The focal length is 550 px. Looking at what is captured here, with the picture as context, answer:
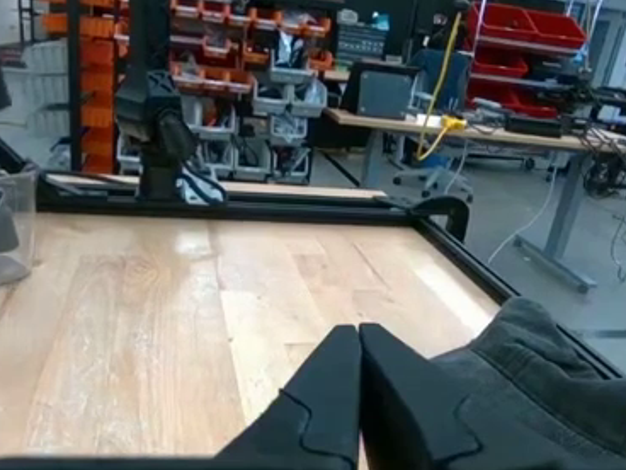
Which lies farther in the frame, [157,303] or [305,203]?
[305,203]

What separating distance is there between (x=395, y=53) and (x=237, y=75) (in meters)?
2.09

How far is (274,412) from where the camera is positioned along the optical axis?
0.226ft

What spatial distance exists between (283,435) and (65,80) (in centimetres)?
278.0

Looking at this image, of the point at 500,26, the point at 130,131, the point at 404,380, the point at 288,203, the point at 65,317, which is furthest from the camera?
the point at 500,26

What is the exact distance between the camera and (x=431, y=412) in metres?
0.07

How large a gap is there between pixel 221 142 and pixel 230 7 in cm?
54.5

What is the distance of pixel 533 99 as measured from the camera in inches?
141.39

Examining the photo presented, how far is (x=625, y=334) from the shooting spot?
2.75m

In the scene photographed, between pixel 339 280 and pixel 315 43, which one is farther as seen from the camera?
pixel 315 43

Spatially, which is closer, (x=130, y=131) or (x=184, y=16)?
(x=130, y=131)

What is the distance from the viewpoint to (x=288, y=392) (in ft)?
0.24

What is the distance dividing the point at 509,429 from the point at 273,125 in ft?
7.58

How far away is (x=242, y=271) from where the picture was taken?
61.0 cm

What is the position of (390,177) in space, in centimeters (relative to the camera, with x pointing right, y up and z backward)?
(49.8, 36.5, -360.1)

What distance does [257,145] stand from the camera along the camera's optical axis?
241.9cm

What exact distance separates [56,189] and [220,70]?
172.3 centimetres

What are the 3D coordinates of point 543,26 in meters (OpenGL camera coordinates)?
(1.436, 1.297, -3.506)

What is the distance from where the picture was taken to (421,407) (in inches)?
2.75

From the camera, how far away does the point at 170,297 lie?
53.5 centimetres

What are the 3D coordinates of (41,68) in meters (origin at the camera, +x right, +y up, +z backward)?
(-1.247, 0.762, -2.519)

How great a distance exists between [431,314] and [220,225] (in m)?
0.31

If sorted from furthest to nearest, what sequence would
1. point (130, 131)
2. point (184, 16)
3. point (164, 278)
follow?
1. point (184, 16)
2. point (130, 131)
3. point (164, 278)
